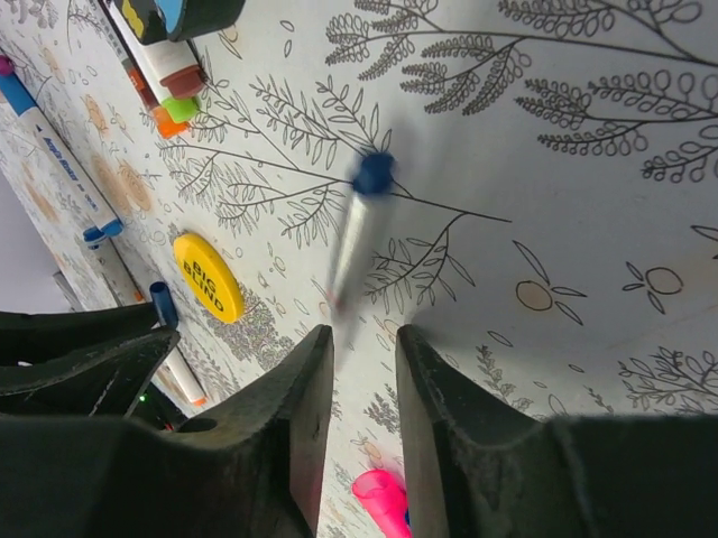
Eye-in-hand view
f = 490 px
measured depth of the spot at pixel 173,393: 54.1 centimetres.
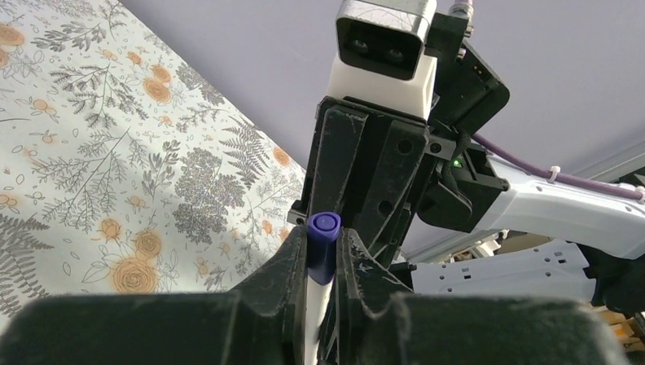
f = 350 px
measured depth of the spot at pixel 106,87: 43.8 centimetres.
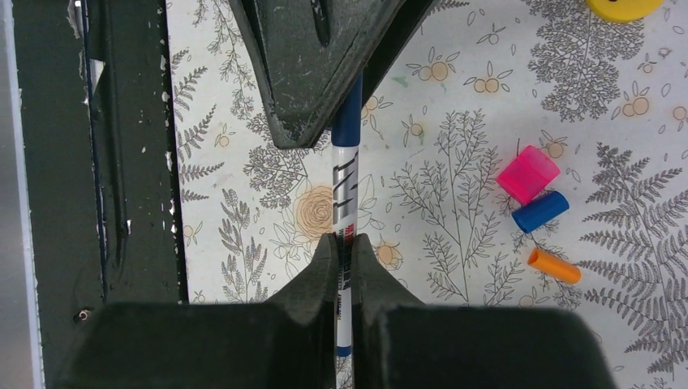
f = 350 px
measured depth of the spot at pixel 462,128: 24.0 centimetres.
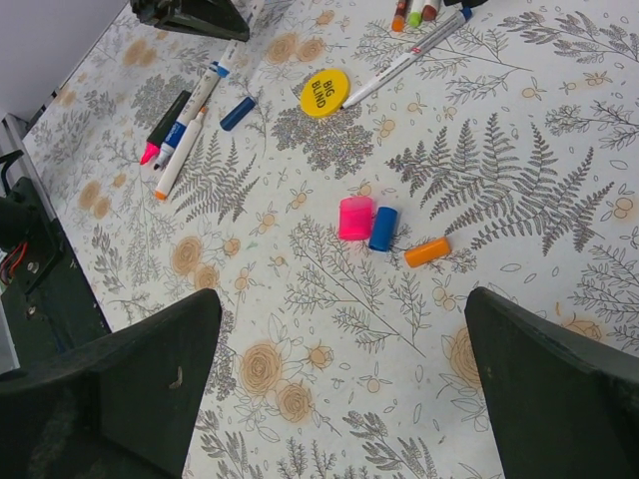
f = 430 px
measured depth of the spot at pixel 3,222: 55.2 centimetres.
